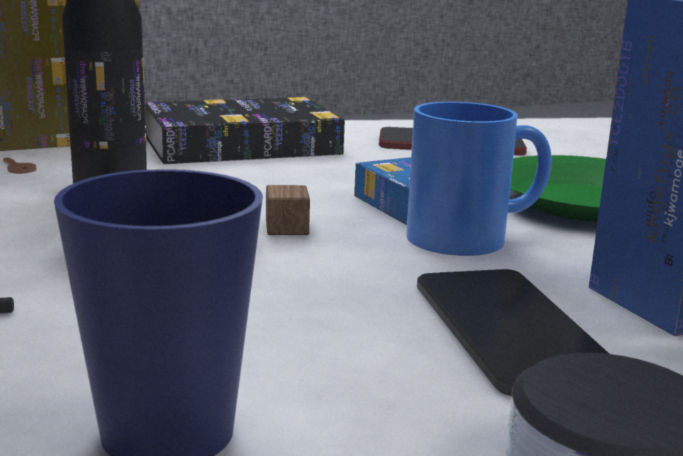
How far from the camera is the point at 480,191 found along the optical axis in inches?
23.40

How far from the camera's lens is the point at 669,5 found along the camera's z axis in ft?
1.557

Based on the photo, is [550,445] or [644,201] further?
[644,201]

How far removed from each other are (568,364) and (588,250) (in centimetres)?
26.0

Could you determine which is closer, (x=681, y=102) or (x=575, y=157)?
(x=681, y=102)

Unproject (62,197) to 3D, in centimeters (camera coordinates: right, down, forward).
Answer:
(-10.9, -1.2, 34.4)

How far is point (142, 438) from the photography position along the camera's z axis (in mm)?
352

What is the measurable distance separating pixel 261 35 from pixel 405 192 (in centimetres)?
353.0

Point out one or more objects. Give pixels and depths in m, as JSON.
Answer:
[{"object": "cup", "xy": [161, 303], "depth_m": 0.325}, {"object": "phone", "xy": [503, 321], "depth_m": 0.487}]

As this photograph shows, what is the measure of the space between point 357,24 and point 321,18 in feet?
0.638

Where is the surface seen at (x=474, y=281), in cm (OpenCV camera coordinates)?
(8.1, 3.3, 54.1)

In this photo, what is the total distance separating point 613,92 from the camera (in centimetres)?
505.5

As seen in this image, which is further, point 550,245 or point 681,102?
point 550,245

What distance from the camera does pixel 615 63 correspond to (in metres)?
4.992

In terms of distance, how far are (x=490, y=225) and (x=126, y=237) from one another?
13.52 inches

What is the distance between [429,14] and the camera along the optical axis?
439.4 centimetres

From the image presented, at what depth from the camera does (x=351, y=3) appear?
4199 millimetres

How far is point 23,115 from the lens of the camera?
0.829 metres
